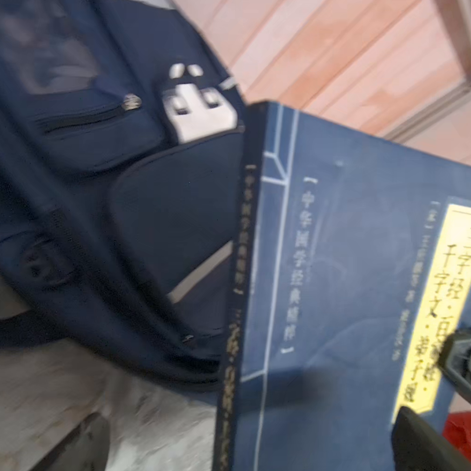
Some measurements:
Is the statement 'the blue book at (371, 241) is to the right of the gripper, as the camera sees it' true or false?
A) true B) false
A
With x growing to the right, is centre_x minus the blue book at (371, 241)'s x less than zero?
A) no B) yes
B
